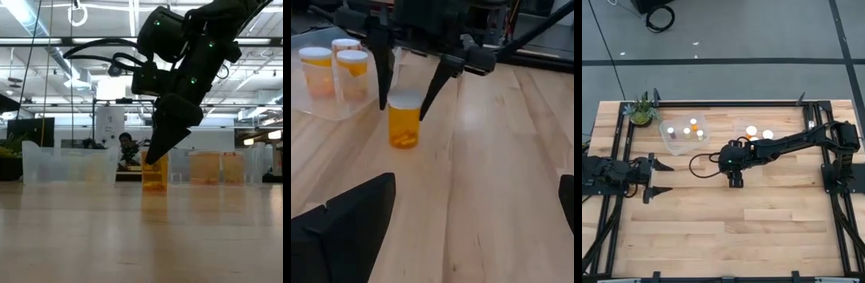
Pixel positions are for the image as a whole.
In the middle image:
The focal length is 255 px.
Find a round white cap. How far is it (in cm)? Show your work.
Position in the image: (405, 99)
Edge pixels: (387, 99), (421, 99)
Size in the image = 421 - 387 = 34 px
Real size ≈ 4.0 cm
Depth = focal length * real size / size in the image = 255 * 4.0 / 34 = 30.0 cm
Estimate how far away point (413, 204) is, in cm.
26.3
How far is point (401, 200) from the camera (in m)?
0.265
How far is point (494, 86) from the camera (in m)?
0.561
